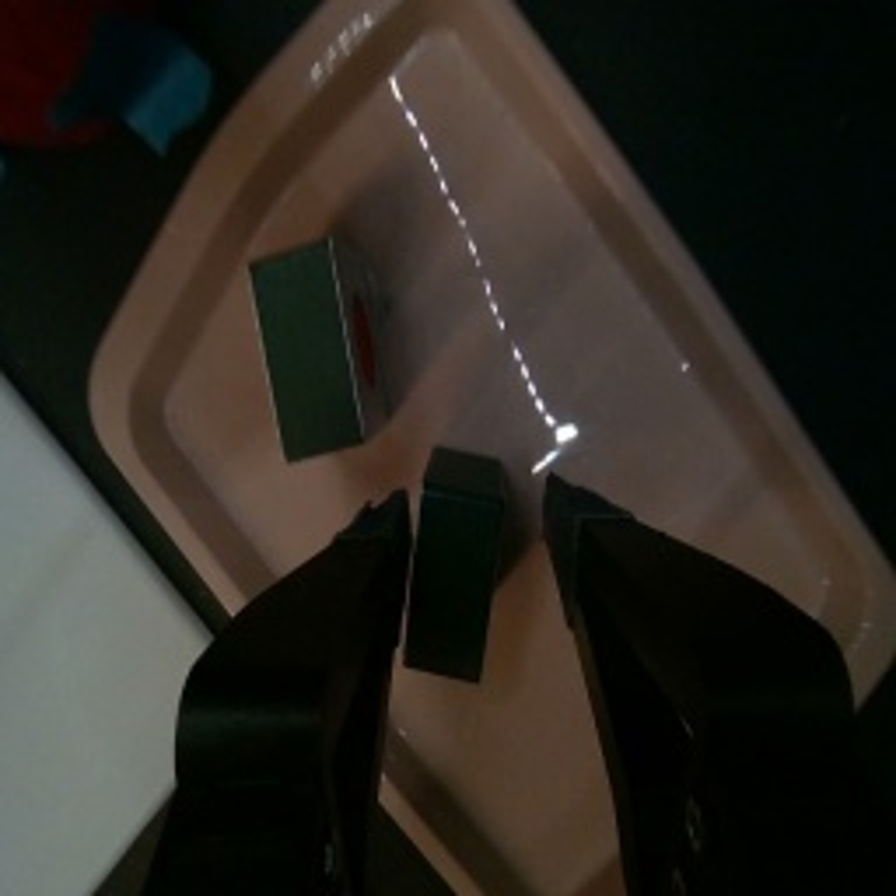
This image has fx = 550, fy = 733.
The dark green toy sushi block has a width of 20 mm.
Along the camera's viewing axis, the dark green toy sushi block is 130 mm out.
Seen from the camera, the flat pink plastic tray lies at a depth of 162 mm.
